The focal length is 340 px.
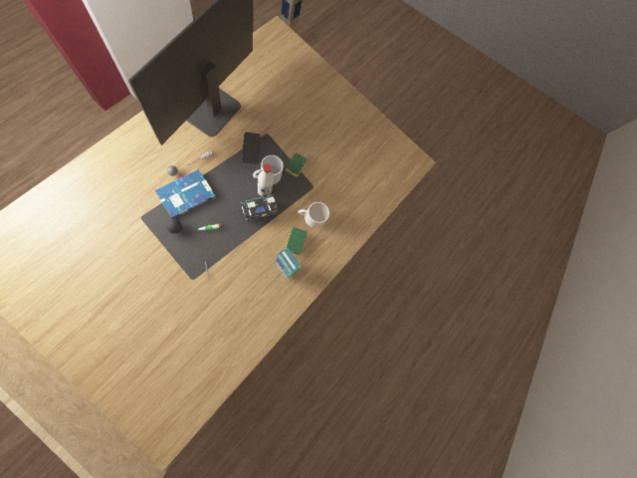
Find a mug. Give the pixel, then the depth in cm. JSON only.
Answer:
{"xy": [316, 214], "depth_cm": 147.1}

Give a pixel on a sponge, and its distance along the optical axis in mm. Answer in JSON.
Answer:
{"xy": [296, 164], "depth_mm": 1478}

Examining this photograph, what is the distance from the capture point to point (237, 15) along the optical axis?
3.974ft

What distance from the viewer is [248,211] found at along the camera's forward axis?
4.409ft

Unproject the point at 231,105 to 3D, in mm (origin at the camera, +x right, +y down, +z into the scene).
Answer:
(-390, -600, 1508)

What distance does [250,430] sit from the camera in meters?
2.059

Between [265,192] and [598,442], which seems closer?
[265,192]

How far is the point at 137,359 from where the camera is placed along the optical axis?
1212 millimetres

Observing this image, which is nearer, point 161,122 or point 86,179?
point 161,122

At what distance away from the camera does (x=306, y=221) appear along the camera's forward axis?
145.5 centimetres

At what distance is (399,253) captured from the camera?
252.8 centimetres

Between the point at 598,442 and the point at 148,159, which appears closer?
the point at 148,159

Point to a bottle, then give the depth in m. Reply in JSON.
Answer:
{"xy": [265, 181], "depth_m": 1.302}

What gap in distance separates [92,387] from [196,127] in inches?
42.05

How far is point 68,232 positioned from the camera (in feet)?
4.150

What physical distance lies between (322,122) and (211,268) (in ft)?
2.752

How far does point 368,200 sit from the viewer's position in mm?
1541

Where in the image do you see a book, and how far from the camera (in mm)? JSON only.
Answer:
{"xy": [185, 193], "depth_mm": 1361}

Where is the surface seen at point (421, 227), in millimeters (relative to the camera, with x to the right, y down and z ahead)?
(800, -89, 2616)

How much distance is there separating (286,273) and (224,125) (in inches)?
28.05

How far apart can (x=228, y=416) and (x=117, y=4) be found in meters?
2.412
